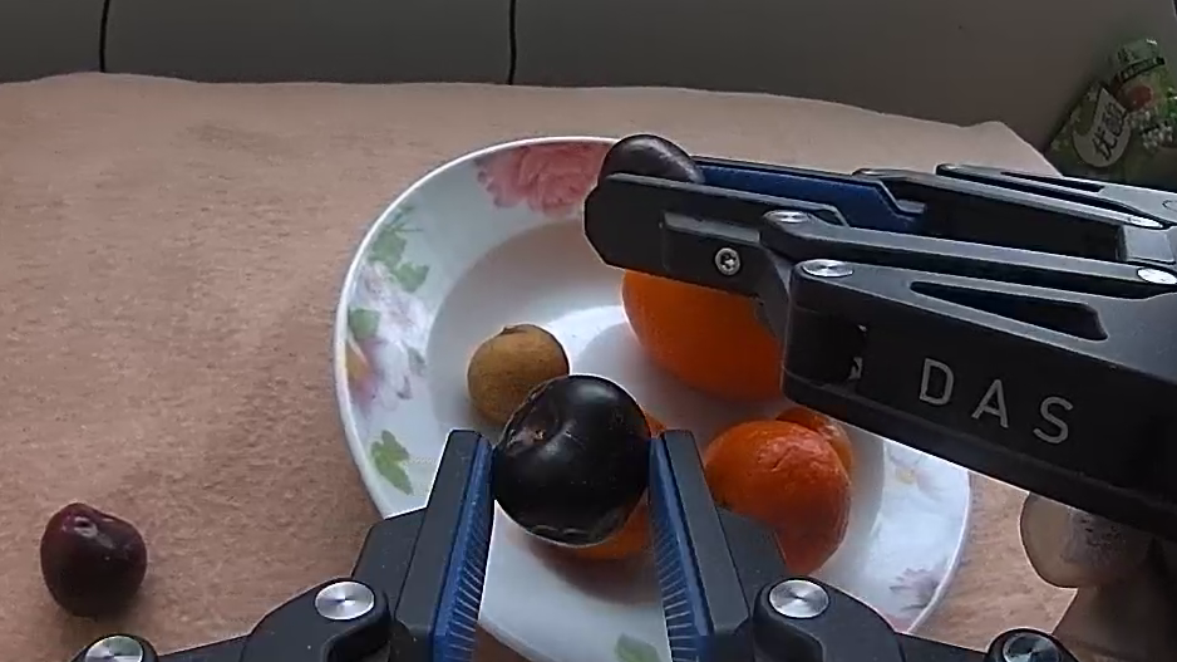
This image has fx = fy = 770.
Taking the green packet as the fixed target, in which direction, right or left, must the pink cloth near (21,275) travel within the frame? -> right
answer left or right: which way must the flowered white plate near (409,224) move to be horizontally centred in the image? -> right
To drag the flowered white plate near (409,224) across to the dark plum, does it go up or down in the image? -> down
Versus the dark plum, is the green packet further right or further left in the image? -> right
